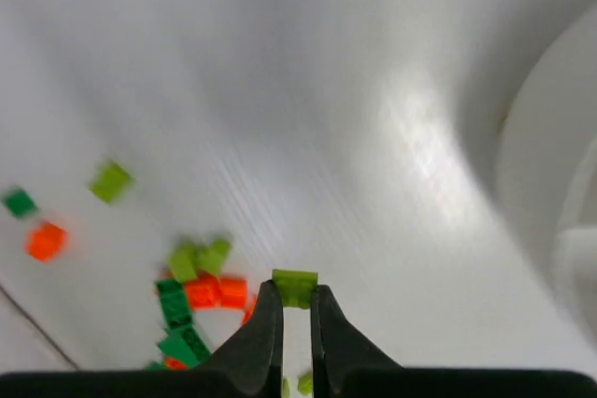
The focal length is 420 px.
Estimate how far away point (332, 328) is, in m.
0.101
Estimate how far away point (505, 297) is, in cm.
24.4
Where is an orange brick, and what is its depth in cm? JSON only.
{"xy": [47, 238], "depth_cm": 24.5}
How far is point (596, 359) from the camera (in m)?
0.256
